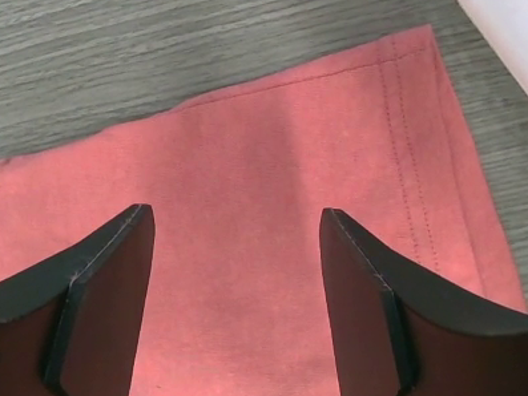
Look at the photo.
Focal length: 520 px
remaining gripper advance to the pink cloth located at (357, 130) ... 5.6 centimetres
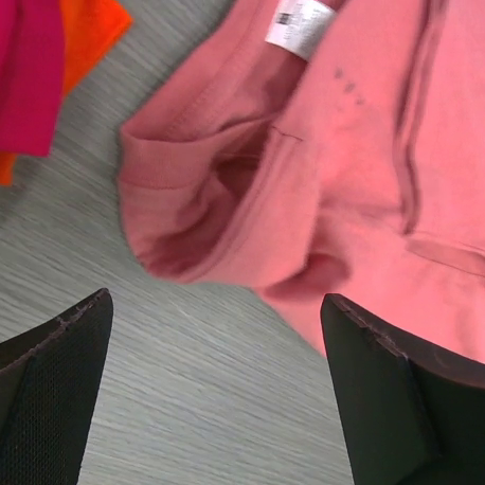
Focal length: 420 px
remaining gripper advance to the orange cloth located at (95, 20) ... 8.6 centimetres
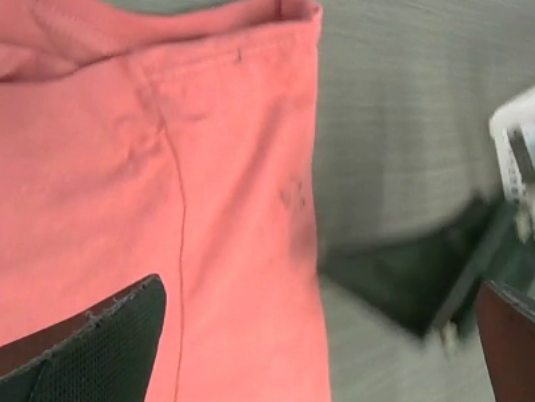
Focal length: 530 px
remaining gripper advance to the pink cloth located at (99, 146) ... 11.8 centimetres
